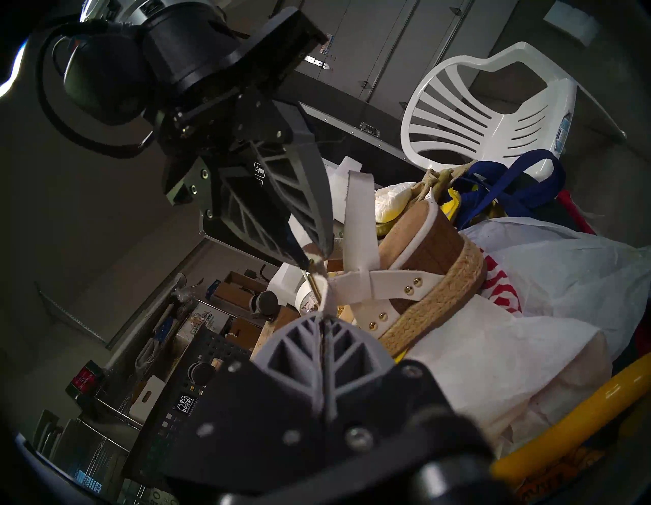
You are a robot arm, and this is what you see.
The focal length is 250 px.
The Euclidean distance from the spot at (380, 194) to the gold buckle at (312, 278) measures 21.4 centimetres.
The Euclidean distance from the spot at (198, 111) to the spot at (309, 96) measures 129.3 centimetres.
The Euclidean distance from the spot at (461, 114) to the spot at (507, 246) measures 116.5 centimetres.
